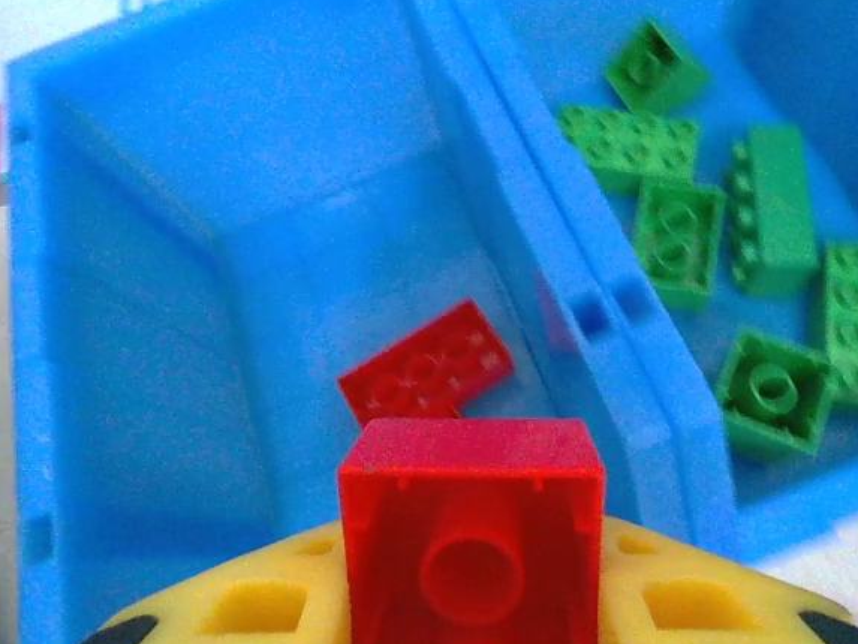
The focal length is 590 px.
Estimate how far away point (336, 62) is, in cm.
23.8
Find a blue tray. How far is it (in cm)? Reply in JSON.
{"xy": [812, 50], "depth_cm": 23.9}
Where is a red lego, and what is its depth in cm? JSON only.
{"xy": [472, 515], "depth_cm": 6.3}
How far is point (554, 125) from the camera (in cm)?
15.9
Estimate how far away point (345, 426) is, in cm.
25.3
